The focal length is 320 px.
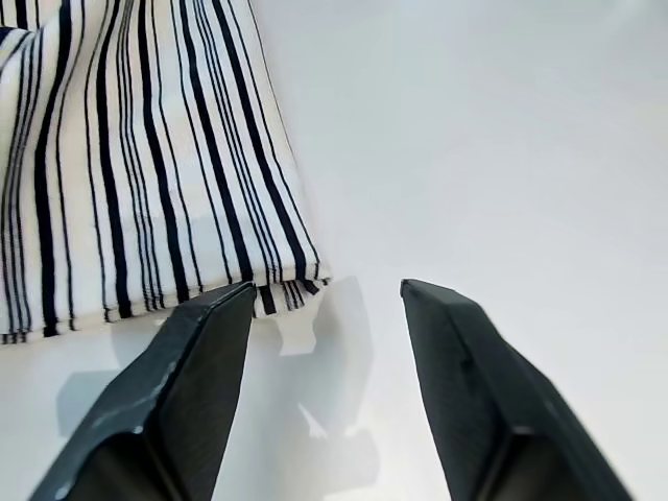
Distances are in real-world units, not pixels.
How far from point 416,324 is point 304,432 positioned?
0.197ft

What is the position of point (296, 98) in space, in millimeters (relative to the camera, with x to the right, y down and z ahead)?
(-18, -90, 167)

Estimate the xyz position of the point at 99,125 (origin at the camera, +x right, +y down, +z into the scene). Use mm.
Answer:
(-102, -63, 139)

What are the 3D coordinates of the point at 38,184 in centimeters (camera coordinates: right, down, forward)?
(-11.6, -3.4, 12.5)

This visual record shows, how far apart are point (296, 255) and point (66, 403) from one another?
0.316 feet

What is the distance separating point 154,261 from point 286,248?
5.0cm

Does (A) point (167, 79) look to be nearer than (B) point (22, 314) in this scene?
No

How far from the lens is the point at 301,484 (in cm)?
11.0

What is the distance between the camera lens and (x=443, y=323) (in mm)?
72

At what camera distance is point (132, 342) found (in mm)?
119

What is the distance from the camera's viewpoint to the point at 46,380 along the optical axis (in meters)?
0.109

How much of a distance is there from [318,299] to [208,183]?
0.069m

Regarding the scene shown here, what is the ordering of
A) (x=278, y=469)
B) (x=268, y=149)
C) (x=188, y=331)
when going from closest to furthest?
(x=188, y=331) → (x=278, y=469) → (x=268, y=149)

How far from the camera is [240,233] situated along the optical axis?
0.427ft

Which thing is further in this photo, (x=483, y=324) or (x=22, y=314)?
(x=22, y=314)

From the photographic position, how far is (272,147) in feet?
0.491

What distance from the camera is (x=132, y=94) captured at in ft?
0.483

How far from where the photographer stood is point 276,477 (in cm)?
10.9

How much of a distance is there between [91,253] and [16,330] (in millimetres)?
35

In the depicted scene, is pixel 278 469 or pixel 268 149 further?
pixel 268 149

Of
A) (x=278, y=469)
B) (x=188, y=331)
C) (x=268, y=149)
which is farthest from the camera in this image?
(x=268, y=149)

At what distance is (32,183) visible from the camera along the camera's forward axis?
0.407 feet

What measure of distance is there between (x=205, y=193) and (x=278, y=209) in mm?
31
